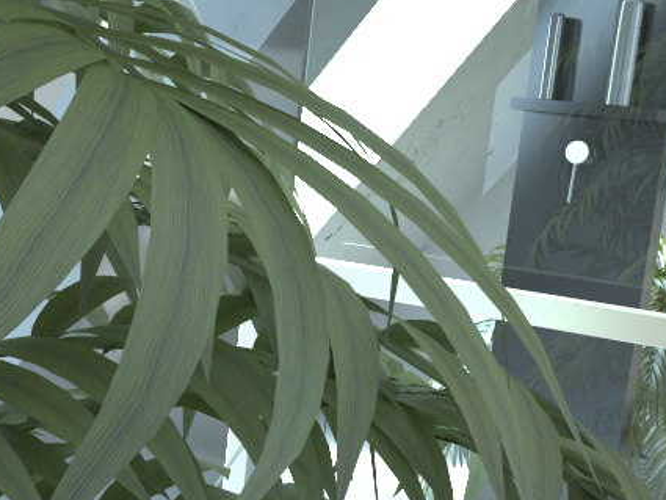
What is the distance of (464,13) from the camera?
1553mm

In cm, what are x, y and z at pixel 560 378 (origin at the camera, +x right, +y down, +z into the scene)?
(24, 14, 151)

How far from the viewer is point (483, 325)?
155 cm

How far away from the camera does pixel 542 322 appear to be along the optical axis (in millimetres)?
1387

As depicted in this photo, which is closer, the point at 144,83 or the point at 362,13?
the point at 144,83

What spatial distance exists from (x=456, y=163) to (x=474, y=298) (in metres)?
0.20

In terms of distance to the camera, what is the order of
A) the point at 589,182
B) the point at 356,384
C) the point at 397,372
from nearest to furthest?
the point at 356,384 < the point at 397,372 < the point at 589,182

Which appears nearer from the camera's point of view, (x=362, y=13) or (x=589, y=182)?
(x=589, y=182)

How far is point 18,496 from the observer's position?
381 mm

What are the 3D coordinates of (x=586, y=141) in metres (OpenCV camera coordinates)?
(0.26, -0.11, 1.49)

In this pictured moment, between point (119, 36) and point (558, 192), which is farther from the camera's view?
point (558, 192)

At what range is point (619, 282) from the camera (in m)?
1.48

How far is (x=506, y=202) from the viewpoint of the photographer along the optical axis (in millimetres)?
1537

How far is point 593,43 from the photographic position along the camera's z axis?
1.49 metres

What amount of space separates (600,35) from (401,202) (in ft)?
4.31

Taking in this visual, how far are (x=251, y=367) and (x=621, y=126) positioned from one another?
111 centimetres

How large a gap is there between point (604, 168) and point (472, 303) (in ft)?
0.68

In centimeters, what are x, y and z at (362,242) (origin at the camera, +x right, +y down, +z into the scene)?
(3, -1, 162)

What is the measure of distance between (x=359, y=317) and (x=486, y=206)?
1165 millimetres

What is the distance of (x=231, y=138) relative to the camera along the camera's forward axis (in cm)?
20

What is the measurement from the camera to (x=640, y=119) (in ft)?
4.82

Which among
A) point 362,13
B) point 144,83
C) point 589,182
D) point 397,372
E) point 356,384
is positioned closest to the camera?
point 144,83
